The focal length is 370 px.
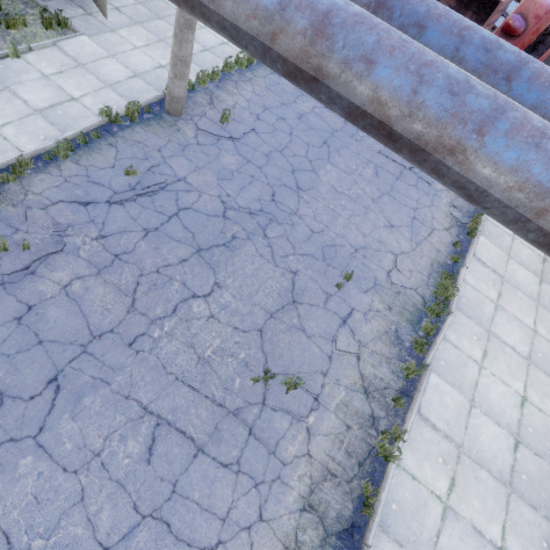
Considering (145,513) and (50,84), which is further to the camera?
(50,84)

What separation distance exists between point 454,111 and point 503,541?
730 cm

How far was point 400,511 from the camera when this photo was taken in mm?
6184

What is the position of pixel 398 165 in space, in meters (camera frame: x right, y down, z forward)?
(3.74, -3.38, 11.39)

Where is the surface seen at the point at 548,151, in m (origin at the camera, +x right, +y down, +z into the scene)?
(1.44, -0.66, 2.02)

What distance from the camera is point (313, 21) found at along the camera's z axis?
2.13 metres

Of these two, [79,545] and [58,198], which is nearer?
[79,545]

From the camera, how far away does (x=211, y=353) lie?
21.0ft

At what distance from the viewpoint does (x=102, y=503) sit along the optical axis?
4.91 m

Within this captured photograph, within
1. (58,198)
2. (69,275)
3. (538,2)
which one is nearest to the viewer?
(69,275)

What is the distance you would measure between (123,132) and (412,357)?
810 cm

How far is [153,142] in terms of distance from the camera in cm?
854

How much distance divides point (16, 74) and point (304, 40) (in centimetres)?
939

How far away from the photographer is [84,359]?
567 centimetres

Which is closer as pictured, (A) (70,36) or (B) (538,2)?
(A) (70,36)

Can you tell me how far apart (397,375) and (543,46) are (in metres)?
18.7

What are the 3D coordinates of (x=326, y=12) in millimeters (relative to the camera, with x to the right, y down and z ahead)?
(302, -1561, 2123)

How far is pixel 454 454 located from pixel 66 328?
6.97m

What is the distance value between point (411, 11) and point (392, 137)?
4.09 ft

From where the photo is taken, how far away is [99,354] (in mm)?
5780

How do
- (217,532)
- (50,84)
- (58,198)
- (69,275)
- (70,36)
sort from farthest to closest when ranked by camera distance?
(70,36), (50,84), (58,198), (69,275), (217,532)

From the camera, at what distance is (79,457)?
505 centimetres

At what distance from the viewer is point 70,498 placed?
4812 millimetres
